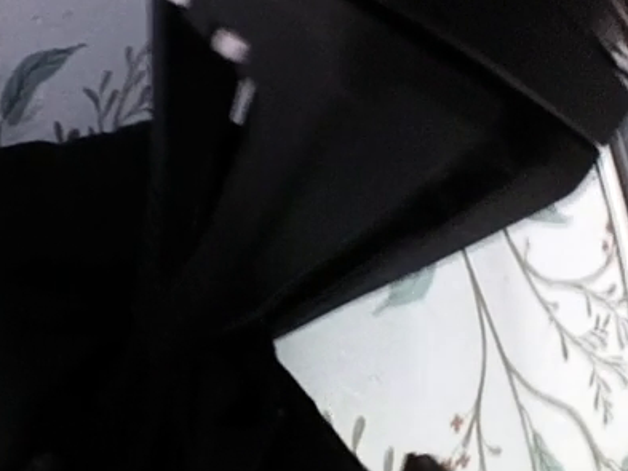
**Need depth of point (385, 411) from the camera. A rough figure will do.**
It's about 0.13 m away.

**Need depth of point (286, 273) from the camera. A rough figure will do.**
It's about 0.07 m away.

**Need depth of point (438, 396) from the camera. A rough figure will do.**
It's about 0.13 m away.

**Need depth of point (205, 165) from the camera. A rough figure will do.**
It's about 0.09 m away.

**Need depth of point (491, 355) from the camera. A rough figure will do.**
It's about 0.14 m away.

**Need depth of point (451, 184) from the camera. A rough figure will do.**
It's about 0.07 m away.

